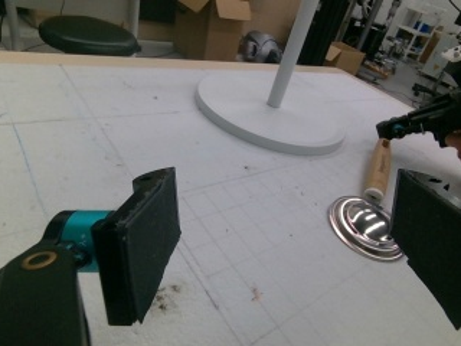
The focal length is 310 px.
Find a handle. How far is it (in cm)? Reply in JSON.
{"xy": [379, 167], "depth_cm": 35.3}
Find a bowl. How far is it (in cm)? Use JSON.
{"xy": [363, 222], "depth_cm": 28.9}
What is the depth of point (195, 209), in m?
0.244
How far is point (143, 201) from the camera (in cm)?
7.6
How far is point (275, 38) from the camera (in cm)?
311.5
